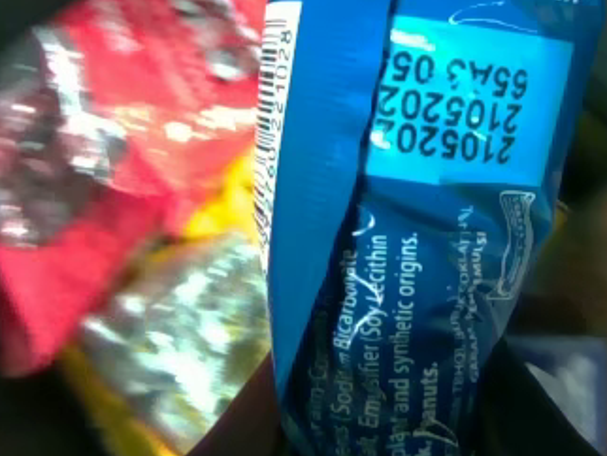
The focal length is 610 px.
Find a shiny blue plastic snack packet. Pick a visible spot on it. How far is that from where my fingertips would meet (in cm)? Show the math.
Where the fingertips would meet: at (379, 370), depth ≈ 9.5 cm
Shiny blue plastic snack packet: at (434, 10), depth ≈ 6.3 cm
Ahead = object depth − fingertip depth = 6.3 − 9.5 = -3.2 cm
Right of the fingertips ≈ 0.6 cm
Down from the fingertips ≈ -4.9 cm
Straight-line distance = √(ahead² + right² + down²) = √((-3.2)² + 0.6² + (-4.9)²) = 5.9 cm
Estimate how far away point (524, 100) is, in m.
0.066
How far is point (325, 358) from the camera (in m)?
0.068
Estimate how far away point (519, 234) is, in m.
0.070
